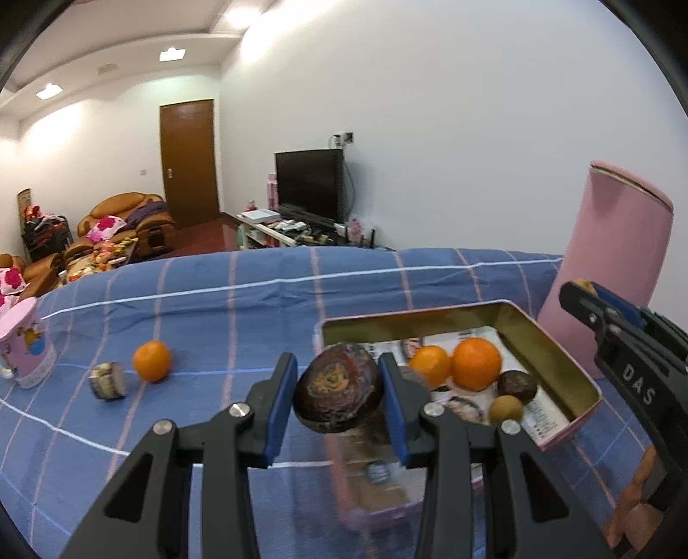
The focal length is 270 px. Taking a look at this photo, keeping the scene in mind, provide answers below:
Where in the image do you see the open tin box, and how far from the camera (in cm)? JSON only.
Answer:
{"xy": [555, 348], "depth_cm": 16.8}

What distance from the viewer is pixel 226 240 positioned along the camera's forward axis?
3.08 m

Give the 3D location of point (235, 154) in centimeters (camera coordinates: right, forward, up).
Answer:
(-136.3, 301.6, 189.2)

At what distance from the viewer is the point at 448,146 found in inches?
38.10

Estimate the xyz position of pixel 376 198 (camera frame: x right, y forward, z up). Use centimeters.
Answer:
(22.9, 142.1, 54.2)

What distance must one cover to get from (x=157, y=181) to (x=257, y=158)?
1993mm

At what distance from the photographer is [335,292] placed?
0.868ft

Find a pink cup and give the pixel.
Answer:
(26, 348)

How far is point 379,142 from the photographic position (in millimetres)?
1262

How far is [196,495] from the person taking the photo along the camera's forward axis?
0.350ft

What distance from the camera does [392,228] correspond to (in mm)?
1393

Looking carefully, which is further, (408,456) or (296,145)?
(296,145)

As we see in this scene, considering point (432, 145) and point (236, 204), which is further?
point (236, 204)

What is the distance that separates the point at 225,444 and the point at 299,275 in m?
0.22

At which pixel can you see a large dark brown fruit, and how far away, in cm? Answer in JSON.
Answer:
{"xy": [338, 391], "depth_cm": 9.9}

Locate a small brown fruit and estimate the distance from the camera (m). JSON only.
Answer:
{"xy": [506, 409], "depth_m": 0.145}

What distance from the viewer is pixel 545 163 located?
65.1 cm

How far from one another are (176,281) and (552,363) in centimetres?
39.0

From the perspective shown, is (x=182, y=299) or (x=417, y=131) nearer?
(x=182, y=299)

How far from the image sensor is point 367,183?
4.709ft

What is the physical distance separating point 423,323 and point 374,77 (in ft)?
4.97

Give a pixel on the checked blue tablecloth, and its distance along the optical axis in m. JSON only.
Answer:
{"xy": [241, 310], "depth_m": 0.251}
